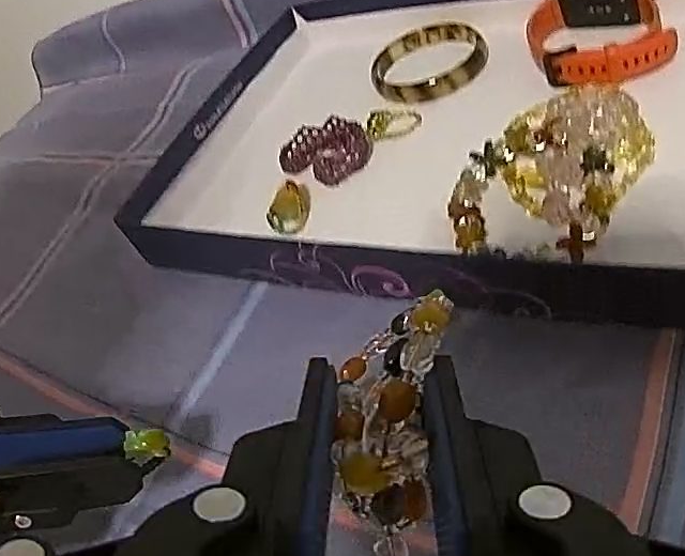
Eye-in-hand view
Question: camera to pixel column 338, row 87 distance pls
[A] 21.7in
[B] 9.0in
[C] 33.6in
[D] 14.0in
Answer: D

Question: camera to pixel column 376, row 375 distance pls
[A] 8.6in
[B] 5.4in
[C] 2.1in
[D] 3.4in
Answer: B

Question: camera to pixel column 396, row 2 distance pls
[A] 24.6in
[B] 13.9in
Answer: B

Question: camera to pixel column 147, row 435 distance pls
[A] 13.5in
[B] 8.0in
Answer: B

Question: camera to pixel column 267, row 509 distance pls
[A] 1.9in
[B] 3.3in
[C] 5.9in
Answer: B

